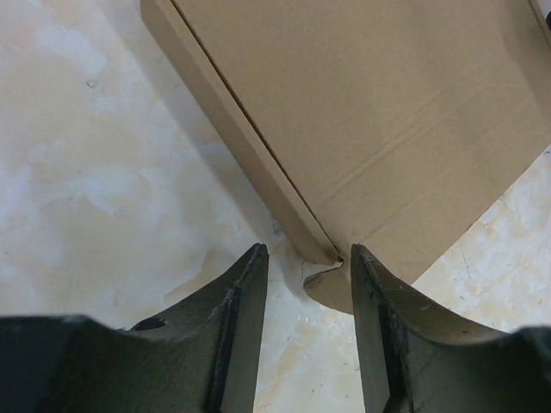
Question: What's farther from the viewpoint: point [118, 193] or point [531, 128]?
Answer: point [531, 128]

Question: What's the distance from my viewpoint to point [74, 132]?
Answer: 0.155 metres

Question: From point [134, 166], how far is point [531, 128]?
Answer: 0.209 metres

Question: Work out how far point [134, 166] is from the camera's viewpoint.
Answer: 0.161 metres

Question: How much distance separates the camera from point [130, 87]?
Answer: 0.163 metres

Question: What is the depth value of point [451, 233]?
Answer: 0.174 metres

